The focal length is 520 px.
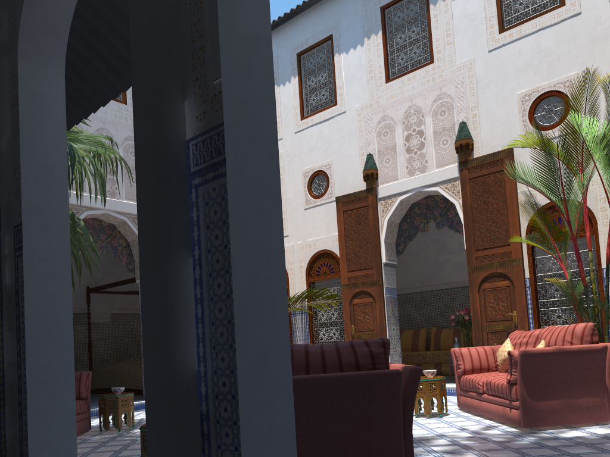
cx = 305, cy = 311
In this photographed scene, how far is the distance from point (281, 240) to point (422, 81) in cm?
571

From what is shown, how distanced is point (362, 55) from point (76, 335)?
6.09m

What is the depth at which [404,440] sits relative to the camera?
6.83 feet

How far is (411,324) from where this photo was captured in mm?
8684

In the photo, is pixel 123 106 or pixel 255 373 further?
pixel 123 106

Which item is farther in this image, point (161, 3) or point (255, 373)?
point (161, 3)

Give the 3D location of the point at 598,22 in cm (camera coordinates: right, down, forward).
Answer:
(273, -268, 484)

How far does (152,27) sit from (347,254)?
539 centimetres

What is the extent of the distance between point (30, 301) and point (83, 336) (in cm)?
758

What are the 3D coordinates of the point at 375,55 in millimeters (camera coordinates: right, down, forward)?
(872, -3164, 6447)

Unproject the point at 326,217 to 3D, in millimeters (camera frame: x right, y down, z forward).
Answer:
(289, -1244, 6943)

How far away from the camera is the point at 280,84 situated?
752cm

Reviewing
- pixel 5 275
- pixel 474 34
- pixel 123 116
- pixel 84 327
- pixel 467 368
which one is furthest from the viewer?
pixel 84 327

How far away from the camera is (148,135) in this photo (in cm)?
123

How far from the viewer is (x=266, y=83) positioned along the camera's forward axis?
1.09 meters

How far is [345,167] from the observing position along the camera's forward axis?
6746 mm

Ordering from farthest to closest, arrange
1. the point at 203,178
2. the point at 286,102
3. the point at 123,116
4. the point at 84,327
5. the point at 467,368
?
the point at 84,327
the point at 286,102
the point at 123,116
the point at 467,368
the point at 203,178

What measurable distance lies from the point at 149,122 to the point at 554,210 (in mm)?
4802

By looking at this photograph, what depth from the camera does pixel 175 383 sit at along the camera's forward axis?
4.01ft

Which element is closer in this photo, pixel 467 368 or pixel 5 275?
pixel 5 275

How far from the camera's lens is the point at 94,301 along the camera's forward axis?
8.63 m

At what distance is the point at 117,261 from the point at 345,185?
4.63m

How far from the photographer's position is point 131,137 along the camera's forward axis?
648 cm
